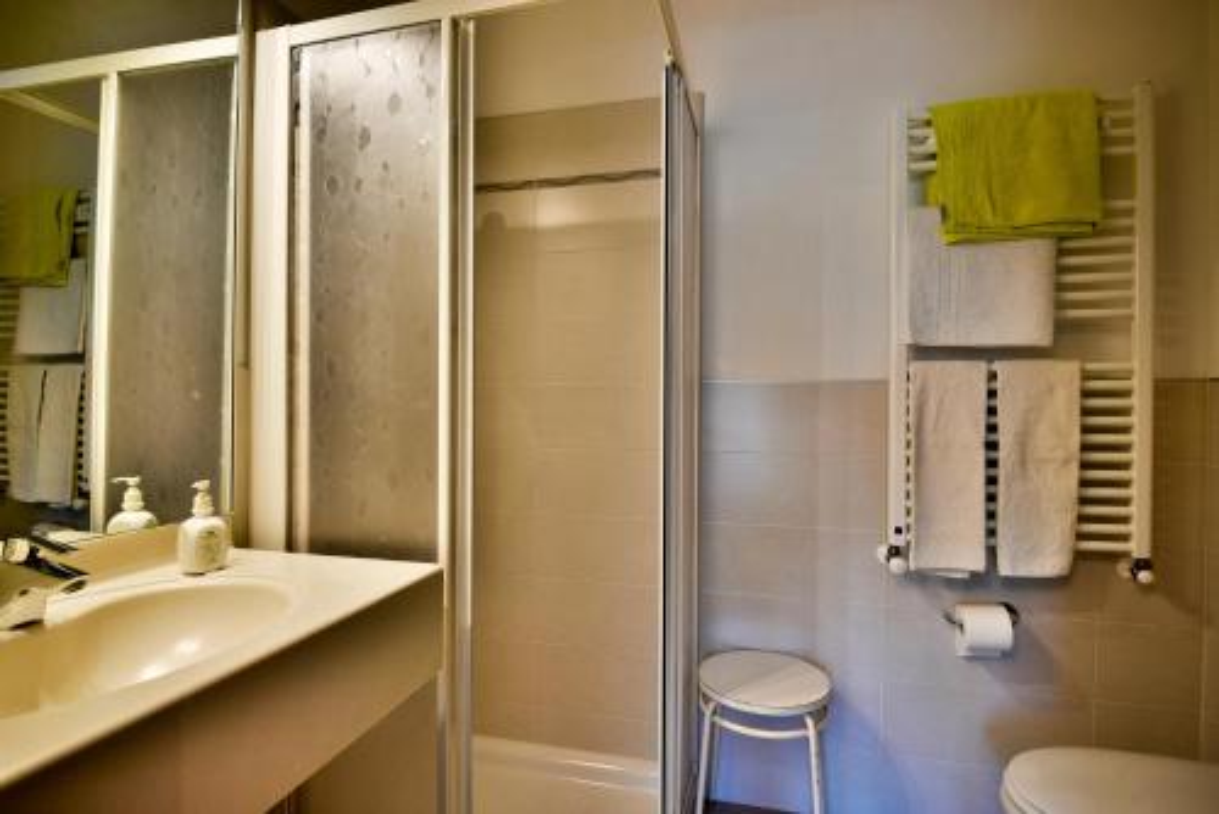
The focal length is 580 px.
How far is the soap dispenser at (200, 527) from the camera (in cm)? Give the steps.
Endpoints: (204, 479), (203, 575)
Actual span ≈ 17.8 cm
Span in pixels = sqrt((204 - 203)^2 + (575 - 479)^2) = 96 px
Depth = focal length * actual span / span in pixels = 580 * 17.8 / 96 = 107.5 cm
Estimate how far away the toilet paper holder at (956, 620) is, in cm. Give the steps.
Endpoints: (943, 614), (1019, 612)
Actual span ≈ 19.4 cm
Span in pixels = sqrt((1019 - 943)^2 + (614 - 612)^2) = 76 px
Depth = focal length * actual span / span in pixels = 580 * 19.4 / 76 = 148.1 cm
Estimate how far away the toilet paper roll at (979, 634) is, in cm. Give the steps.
Endpoints: (956, 630), (1014, 630)
Actual span ≈ 14.2 cm
Span in pixels = 1014 - 956 = 58 px
Depth = focal length * actual span / span in pixels = 580 * 14.2 / 58 = 142.0 cm
